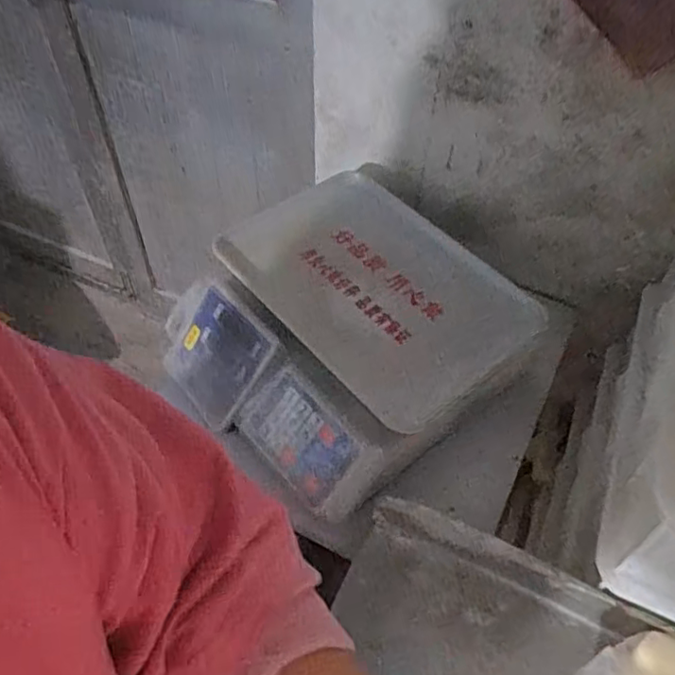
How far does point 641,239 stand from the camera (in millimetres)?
723

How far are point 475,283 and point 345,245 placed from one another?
16.3cm

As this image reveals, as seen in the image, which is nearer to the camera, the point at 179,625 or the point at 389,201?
the point at 179,625

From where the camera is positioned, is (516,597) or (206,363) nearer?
(516,597)

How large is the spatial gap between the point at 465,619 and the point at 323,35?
71.7cm

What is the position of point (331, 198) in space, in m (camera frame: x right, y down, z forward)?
(-0.008, -0.181, 0.777)

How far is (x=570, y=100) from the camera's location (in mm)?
659

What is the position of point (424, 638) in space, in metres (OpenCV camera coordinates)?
(0.080, 0.275, 0.546)

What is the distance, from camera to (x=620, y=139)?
0.66 metres

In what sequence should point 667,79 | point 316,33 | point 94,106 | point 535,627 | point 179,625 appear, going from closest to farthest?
1. point 179,625
2. point 535,627
3. point 667,79
4. point 316,33
5. point 94,106

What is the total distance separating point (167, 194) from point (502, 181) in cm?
85.3

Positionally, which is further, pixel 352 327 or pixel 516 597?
pixel 352 327

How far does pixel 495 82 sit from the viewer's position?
700 millimetres

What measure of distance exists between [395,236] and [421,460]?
0.26 meters

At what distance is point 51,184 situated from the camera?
1.55 m

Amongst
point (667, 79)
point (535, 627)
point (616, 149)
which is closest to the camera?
point (535, 627)

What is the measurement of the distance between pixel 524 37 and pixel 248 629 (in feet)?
2.10

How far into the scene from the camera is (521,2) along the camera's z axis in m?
0.62

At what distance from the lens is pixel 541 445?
94.8cm

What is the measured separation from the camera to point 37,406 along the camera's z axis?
21.9 centimetres

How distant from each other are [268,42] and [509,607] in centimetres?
76.7

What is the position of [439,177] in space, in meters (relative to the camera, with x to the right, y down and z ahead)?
(0.135, -0.212, 0.790)

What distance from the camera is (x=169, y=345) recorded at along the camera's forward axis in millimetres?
728
